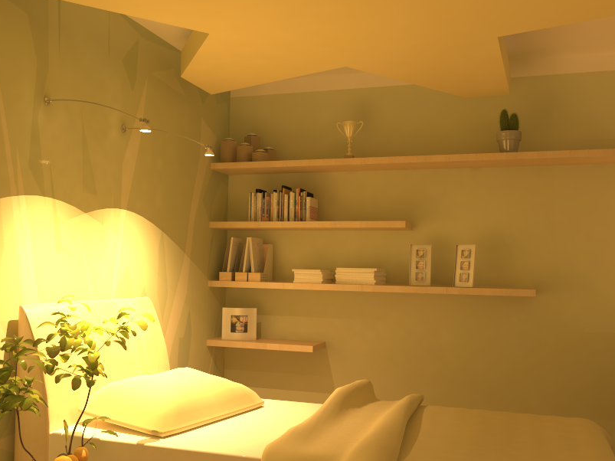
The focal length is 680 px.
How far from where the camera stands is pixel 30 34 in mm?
2913

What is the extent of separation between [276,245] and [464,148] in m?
1.42

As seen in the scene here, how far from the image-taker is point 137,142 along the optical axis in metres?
3.73

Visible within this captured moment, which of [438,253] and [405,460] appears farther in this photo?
[438,253]

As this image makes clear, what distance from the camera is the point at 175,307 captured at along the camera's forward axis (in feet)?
13.6

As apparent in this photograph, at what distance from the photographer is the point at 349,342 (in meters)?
4.57

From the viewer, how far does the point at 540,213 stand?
4259mm

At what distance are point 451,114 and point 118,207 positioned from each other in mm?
2222

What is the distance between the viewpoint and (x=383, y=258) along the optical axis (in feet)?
14.9

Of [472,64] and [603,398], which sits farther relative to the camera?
[603,398]

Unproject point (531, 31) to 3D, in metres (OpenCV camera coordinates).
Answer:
(1.23, -1.09, 3.83)

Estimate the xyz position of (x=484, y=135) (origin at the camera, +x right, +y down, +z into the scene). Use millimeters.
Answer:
(1124, -600, 4389)

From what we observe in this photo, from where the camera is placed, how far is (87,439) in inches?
103

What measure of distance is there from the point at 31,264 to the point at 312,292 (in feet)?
7.11

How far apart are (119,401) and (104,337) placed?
47 centimetres

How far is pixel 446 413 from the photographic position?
3.09 m

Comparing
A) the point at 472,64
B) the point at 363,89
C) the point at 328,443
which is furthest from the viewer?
the point at 363,89

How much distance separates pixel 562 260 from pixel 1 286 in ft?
10.4

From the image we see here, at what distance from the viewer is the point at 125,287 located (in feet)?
11.8

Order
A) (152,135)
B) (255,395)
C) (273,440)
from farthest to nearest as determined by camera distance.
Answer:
1. (152,135)
2. (255,395)
3. (273,440)

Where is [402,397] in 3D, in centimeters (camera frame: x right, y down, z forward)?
(62, 109, 444)

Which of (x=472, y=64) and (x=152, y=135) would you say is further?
(x=152, y=135)

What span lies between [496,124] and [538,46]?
53cm
